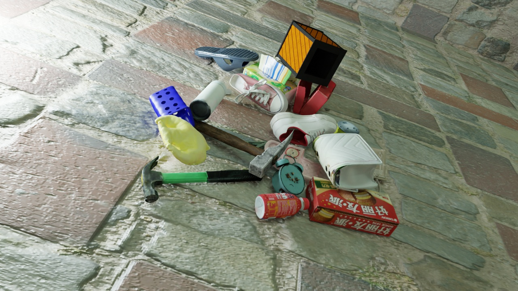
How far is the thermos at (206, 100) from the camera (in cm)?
115.7
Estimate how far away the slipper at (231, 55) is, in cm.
143.7
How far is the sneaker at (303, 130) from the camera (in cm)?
120.9
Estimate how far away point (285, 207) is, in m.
0.90
